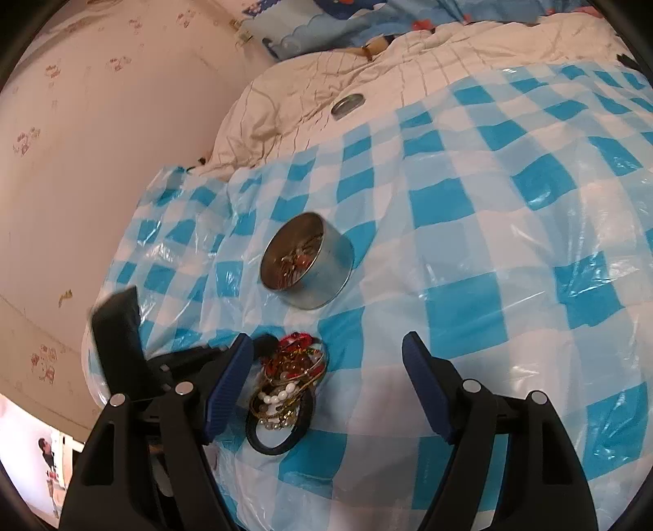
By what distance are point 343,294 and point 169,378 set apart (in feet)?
0.601

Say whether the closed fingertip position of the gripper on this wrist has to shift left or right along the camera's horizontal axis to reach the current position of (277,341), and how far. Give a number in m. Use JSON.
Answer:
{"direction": "left", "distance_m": 0.050}

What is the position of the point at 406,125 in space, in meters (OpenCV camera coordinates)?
(0.128, -0.242, 0.344)

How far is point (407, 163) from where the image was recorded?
0.839 ft

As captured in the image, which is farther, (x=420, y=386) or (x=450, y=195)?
(x=450, y=195)

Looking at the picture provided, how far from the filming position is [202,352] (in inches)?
8.35

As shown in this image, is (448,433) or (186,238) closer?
(448,433)

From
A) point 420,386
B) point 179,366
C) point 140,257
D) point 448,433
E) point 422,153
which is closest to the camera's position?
point 448,433

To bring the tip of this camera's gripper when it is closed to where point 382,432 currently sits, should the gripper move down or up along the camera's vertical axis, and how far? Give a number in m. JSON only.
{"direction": "down", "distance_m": 0.070}

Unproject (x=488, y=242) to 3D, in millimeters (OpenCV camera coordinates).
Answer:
(120, -23, 158)

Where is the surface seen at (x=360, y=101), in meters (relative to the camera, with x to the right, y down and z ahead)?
(0.085, -0.446, 0.535)

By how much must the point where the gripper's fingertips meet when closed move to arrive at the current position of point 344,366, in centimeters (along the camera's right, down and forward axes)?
(1.3, 4.2, 7.4)

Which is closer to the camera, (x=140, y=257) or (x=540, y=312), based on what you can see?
(x=540, y=312)

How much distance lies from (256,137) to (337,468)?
845 mm

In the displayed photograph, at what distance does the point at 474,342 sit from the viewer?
14.3cm

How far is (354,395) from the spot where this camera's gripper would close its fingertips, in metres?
0.079

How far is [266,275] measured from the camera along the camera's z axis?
29.2cm

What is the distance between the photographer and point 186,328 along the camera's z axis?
0.393 meters

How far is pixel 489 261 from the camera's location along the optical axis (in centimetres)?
15.3

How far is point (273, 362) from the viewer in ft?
0.763

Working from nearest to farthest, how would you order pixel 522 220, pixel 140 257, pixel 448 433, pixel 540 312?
pixel 448 433, pixel 540 312, pixel 522 220, pixel 140 257

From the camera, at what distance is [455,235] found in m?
0.179

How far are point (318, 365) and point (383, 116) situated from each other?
45.1cm

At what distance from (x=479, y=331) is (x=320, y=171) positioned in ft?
1.180

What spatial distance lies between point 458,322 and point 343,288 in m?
0.124

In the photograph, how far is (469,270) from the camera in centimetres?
16.2

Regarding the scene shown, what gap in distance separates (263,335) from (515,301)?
0.213 metres
